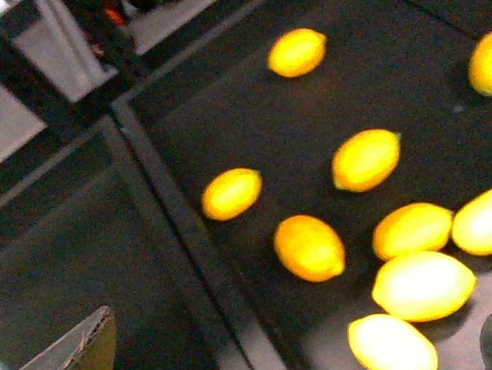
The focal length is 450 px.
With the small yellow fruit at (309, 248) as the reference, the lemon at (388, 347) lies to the right in the picture.
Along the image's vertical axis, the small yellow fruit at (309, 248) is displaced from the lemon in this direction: up.
